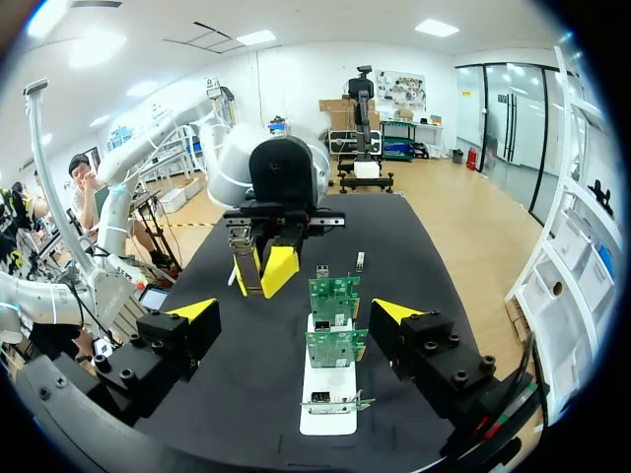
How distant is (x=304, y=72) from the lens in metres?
3.071

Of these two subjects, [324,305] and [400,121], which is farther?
[400,121]

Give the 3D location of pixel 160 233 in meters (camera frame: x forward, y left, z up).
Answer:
(1.326, 1.081, -0.029)

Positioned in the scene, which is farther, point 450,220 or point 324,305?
point 450,220

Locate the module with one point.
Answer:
(232, 278)

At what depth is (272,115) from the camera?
3.585 metres

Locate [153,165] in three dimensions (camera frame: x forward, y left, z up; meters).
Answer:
(2.419, 2.215, 0.961)

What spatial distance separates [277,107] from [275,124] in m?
0.924

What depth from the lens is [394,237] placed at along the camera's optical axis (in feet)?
1.747

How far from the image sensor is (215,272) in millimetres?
490

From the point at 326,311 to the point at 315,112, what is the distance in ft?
13.086

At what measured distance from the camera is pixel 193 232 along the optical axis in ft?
6.792

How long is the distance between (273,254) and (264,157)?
0.105 m

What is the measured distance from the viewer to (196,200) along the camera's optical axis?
2776mm

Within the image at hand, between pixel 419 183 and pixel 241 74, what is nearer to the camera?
pixel 419 183

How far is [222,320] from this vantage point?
368mm

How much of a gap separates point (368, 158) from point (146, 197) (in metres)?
2.390

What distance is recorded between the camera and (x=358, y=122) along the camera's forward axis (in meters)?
2.149
